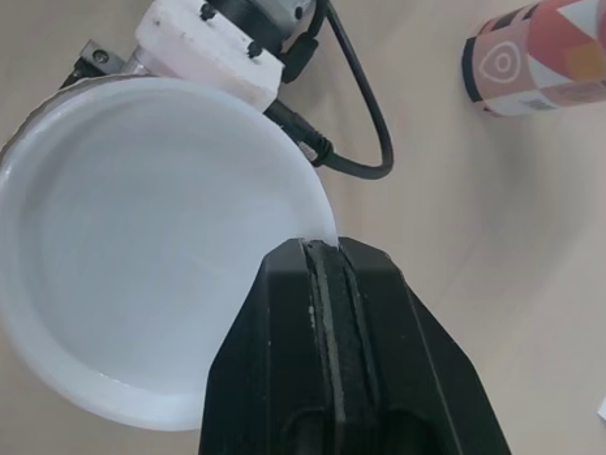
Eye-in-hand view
Distance of the lid at [141, 266] from the lens? Round it. Use a full sentence. Answer: Relative to the camera, the lid at [141, 266] sits at a depth of 10 cm.
Which object, point [170, 230] or point [313, 99], has more distance to the camera? Use a full sentence. Answer: Ranking point [170, 230] and point [313, 99] by depth, the farther comes out as point [313, 99].
Point [99, 228] vs point [404, 355], which is nearer the lens? Use a full sentence. Answer: Of point [99, 228] and point [404, 355], the camera is closer to point [404, 355].
Depth to point [541, 314], please. Round it. Use a full sentence. Answer: Point [541, 314] sits 39 cm from the camera.
Point [85, 145] is how far from the camera? Round it. Use a full sentence. Answer: From the viewpoint of this photo, point [85, 145] is 9 cm away.
how far away is point [516, 331] from the camera in this shot
Round it. Use a full sentence. Answer: The camera is separated from point [516, 331] by 38 cm.
